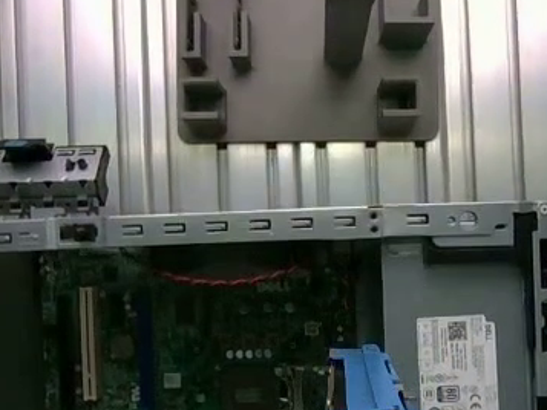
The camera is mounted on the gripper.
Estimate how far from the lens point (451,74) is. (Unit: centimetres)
~49.1 centimetres

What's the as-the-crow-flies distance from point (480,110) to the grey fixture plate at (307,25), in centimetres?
~15.5 centimetres

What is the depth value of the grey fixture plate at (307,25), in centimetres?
~49.4 centimetres

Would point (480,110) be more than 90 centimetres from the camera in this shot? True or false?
False

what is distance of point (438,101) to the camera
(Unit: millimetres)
~489 millimetres

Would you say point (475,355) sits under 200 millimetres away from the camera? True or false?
False

